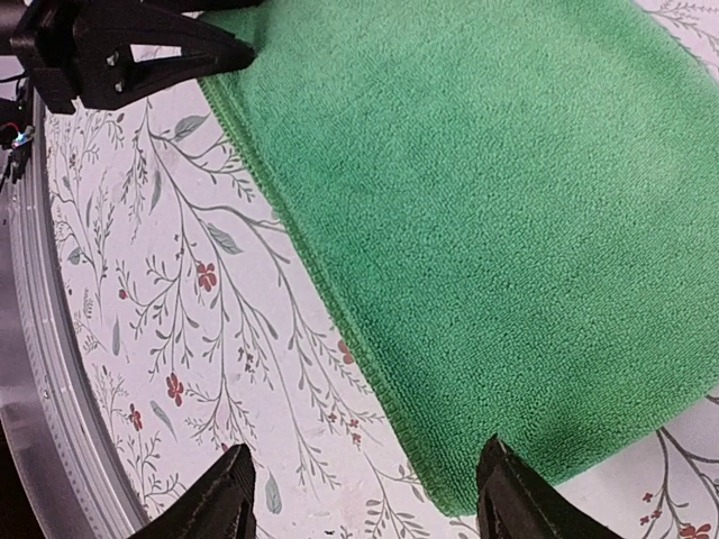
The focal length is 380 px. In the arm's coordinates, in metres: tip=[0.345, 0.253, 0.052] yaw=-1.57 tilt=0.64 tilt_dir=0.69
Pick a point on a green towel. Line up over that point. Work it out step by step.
Green towel: at (488, 173)
Going straight down, the gripper lands at: (403, 425)
Offset right in the image ≈ 0.030 m
Offset up in the image ≈ 0.081 m
Image right, in the arm's axes = (cos(yaw), sin(yaw)) = (cos(-1.57), sin(-1.57)) = (0.001, -1.000)
Image up, in the arm's axes = (-sin(yaw), cos(yaw)) = (1.000, 0.001)
Move = offset right × image right + offset up × image up = 0.030 × (0.001, -1.000) + 0.081 × (1.000, 0.001) = (0.081, -0.030) m
Target = tip + move = (0.345, 0.253) + (0.081, -0.030) = (0.426, 0.223) m
Length of the move = √(0.081² + (-0.030)²) = 0.086 m
Lined up before the move (within 0.02 m)? 0.086 ≥ 0.02, so no
